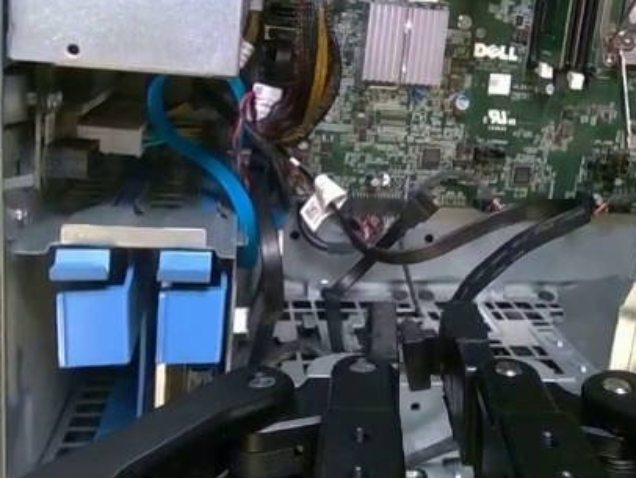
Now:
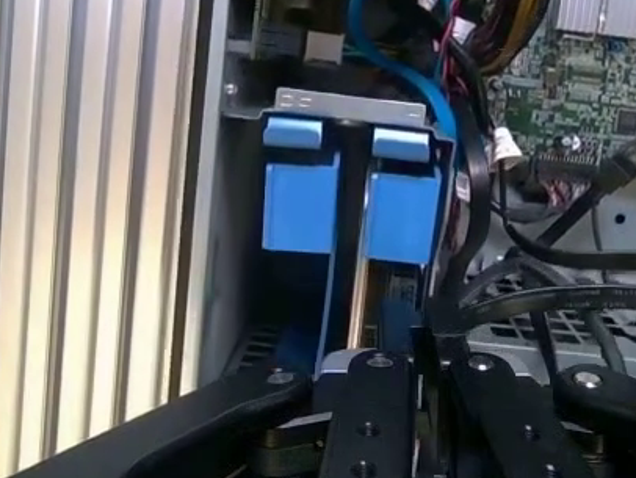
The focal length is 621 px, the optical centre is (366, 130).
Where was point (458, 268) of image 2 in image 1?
[262, 334]
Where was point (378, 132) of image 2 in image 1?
[163, 255]
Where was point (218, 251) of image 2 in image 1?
[22, 359]
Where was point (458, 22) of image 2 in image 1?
[264, 91]
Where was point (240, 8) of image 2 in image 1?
[21, 137]
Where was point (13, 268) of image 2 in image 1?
out of view
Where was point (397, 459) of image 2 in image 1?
on the gripper
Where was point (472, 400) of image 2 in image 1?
on the gripper
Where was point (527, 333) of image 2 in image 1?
hidden
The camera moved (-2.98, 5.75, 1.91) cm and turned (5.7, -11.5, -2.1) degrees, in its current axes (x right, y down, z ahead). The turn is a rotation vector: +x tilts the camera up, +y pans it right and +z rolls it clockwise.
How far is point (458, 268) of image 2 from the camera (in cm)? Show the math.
In image 1: (262, 334)
Lens distortion: small
Without the rotation = (262, 334) rotated by (-5.7, 11.5, 2.1) degrees = (377, 400)
Disparity in y = 400 − 268 = 132 px
Pixels from centre = 400 − 130 = 270 px
Depth = (focal length × move down − pixels from centre × move ahead) ÷ disparity = (621 × 5.75 − 270 × 1.91) ÷ 132 = (3570.75 − 515.7) ÷ 132 = 3055.05 ÷ 132 = 23.1 cm
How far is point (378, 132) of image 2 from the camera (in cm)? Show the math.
In image 1: (163, 255)
Lens distortion: small
Without the rotation = (163, 255) rotated by (-5.7, 11.5, 2.1) degrees = (286, 309)
Disparity in y = 309 − 132 = 177 px
Pixels from centre = 309 − 130 = 179 px
Depth = (focal length × move down − pixels from centre × move ahead) ÷ disparity = (621 × 5.75 − 179 × 1.91) ÷ 177 = (3570.75 − 341.89) ÷ 177 = 3228.86 ÷ 177 = 18.2 cm
